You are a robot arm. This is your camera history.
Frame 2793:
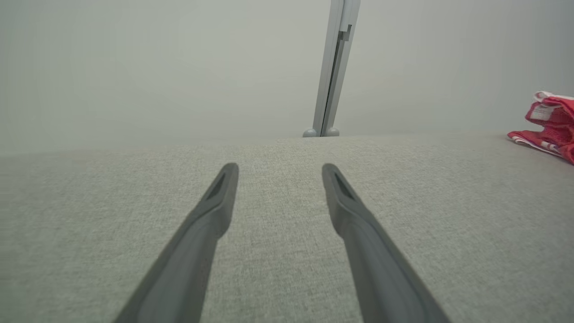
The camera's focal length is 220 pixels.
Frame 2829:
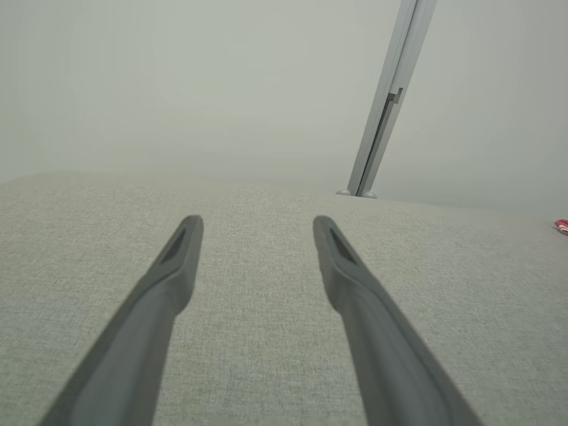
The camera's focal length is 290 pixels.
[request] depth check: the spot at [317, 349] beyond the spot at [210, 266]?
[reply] nope
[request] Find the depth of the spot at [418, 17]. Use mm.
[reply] 588 millimeters
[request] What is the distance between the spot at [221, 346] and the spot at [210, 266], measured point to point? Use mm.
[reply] 82 millimeters
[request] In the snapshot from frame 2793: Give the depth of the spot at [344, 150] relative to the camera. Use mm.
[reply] 278 millimeters
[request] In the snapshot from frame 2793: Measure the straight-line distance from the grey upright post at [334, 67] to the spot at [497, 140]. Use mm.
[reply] 376 millimeters
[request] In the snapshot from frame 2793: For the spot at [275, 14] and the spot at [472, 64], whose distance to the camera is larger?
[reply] the spot at [472, 64]
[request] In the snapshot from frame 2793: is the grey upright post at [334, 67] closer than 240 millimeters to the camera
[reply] nope
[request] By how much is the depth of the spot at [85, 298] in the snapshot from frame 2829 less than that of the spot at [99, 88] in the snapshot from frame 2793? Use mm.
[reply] 252 millimeters
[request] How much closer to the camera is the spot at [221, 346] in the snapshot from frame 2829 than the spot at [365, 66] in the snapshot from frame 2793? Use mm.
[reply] 365 millimeters
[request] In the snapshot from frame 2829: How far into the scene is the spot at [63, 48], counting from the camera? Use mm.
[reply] 581 millimeters
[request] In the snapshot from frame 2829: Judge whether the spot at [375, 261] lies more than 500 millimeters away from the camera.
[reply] nope
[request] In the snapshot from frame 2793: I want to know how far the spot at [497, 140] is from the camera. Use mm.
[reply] 335 millimeters
